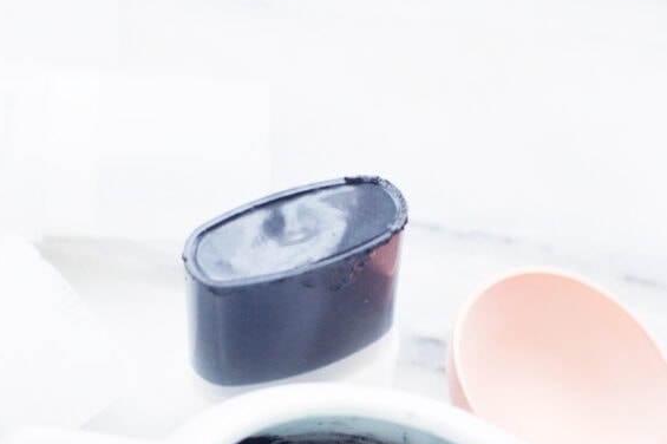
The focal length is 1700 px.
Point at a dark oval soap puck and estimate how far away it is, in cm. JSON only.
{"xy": [294, 281], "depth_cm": 29.0}
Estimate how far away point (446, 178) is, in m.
0.38
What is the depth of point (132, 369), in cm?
35.0
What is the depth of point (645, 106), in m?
0.39
